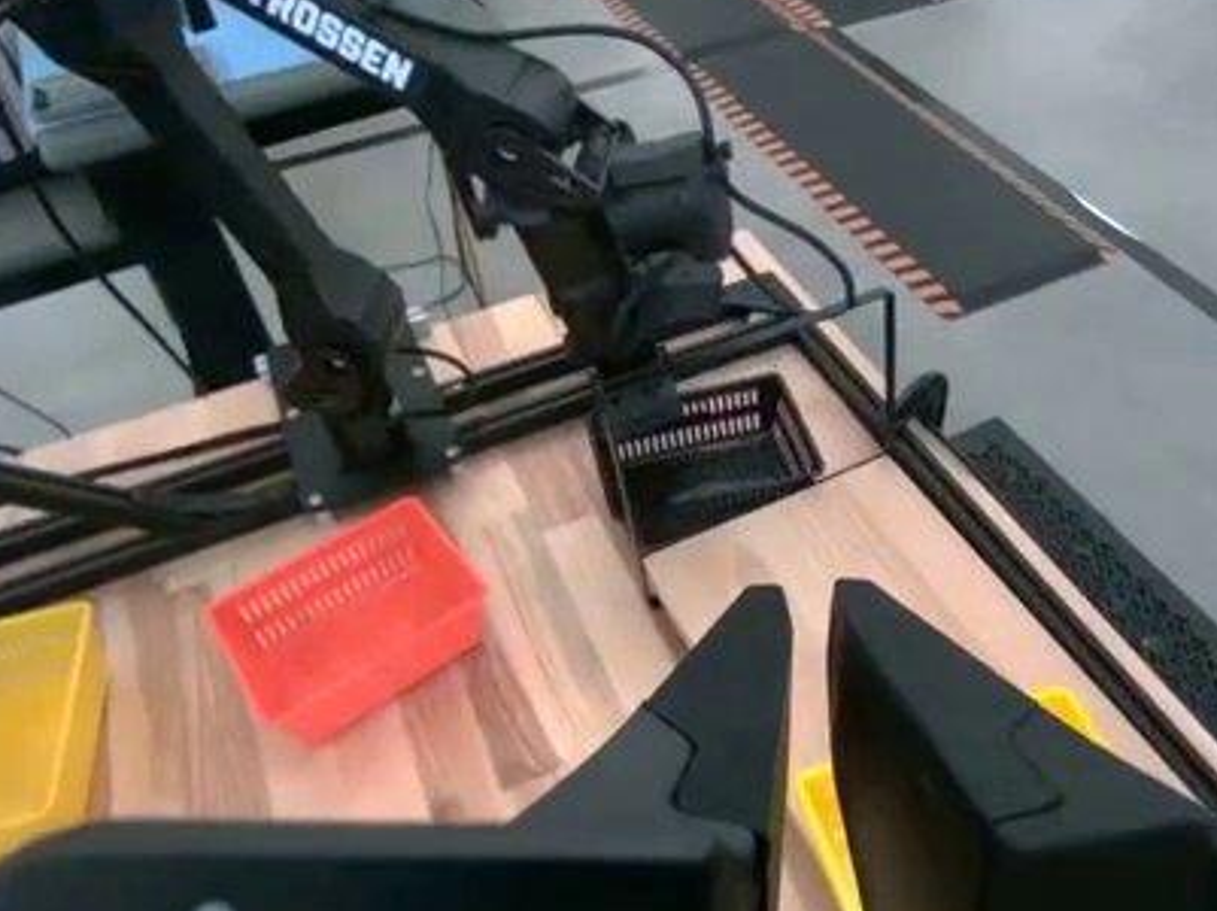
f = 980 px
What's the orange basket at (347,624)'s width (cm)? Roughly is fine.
roughly 16 centimetres
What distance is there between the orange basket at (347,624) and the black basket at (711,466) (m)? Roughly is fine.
roughly 0.29 metres
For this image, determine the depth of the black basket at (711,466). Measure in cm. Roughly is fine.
roughly 77 centimetres
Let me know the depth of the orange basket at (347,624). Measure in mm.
roughly 691 millimetres
